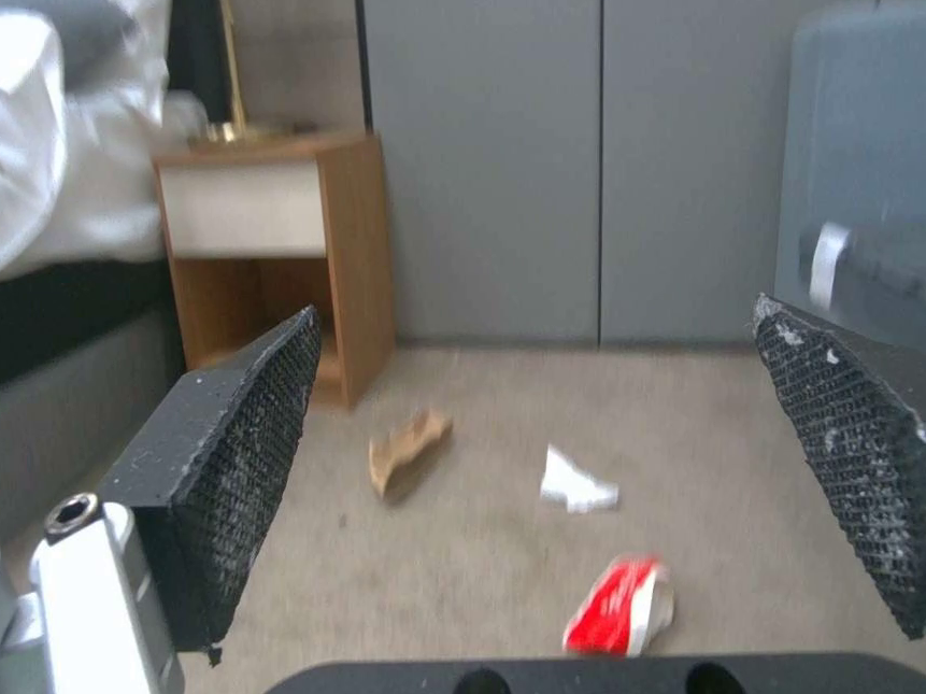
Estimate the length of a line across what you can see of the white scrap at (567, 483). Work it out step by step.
Physical size ≈ 12.3 cm
Endpoints: (545, 470), (608, 509)
Size in pixels = √((608 − 545)² + (509 − 470)²) = 74 px
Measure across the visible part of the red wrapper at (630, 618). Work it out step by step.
Physical size ≈ 9.2 cm
Endpoints: (590, 589), (653, 636)
Size in pixels = √((653 − 590)² + (636 − 589)²) = 79 px
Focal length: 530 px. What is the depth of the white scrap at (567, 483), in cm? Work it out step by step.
Distance = focal length × physical size ÷ size in pixels = 530 × 12.3 ÷ 74 = 88.1 cm
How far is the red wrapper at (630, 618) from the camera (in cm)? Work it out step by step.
Distance = focal length × physical size ÷ size in pixels = 530 × 9.2 ÷ 79 = 61.7 cm
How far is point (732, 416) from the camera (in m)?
1.078
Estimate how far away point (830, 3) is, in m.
0.989
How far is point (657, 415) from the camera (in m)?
1.098
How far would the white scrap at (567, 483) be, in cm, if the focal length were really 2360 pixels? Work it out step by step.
Distance = focal length × physical size ÷ size in pixels = 2360 × 12.3 ÷ 74 = 392.3 cm
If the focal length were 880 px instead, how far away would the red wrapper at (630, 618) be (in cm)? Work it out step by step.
Distance = focal length × physical size ÷ size in pixels = 880 × 9.2 ÷ 79 = 102.5 cm
